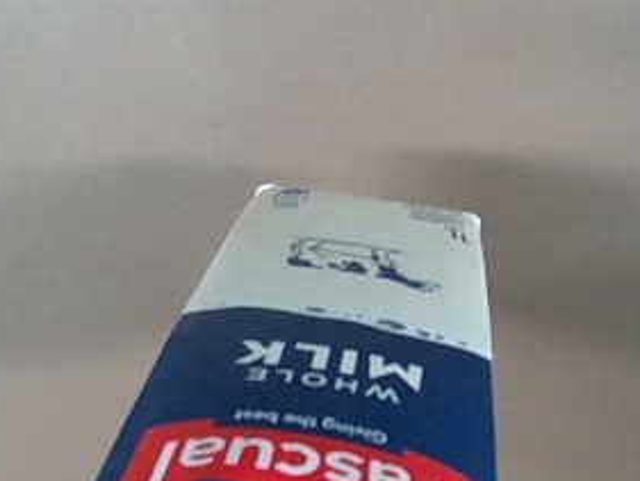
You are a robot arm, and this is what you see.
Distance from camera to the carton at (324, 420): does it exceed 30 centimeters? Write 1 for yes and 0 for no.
0
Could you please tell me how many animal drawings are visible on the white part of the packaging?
Just one
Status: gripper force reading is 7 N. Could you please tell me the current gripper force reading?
The gripper force reading is 7 N.
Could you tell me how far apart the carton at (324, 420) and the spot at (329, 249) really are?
About 6.6 centimeters.
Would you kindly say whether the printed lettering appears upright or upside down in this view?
The lettering appears upside down in this view.
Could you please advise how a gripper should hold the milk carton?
Please grip it gently but securely by its flat sides, so that it is neither crushed nor dropped.
